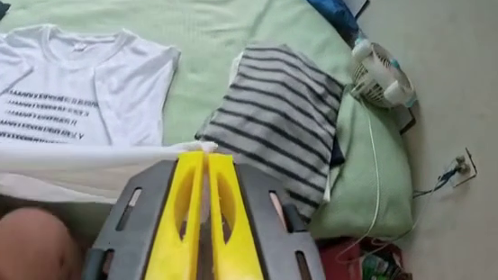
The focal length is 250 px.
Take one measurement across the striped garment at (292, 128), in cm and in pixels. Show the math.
Actual size ~ 29.2 cm
Edge pixels: (231, 82), (331, 157)
Size in pixels = sqrt((331 - 231)**2 + (157 - 82)**2) = 125 px
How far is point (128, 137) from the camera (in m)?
0.476
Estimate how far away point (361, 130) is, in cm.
69.2
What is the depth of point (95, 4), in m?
0.658
